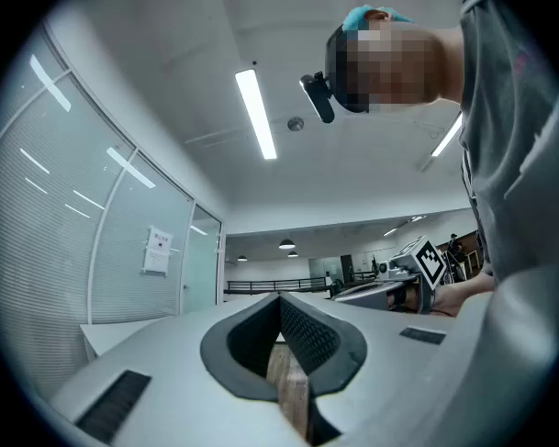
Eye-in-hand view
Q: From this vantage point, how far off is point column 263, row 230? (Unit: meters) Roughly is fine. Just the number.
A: 2.8
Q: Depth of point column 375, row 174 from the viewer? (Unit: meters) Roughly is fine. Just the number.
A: 2.9
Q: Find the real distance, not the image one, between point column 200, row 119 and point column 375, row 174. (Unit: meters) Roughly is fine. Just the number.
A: 3.9
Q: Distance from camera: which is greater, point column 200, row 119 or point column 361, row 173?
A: point column 361, row 173
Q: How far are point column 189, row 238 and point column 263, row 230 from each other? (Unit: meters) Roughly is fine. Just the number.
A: 1.4
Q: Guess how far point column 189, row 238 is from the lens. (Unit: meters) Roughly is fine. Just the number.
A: 1.9
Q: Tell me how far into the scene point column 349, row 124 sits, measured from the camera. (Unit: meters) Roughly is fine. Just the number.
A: 2.1
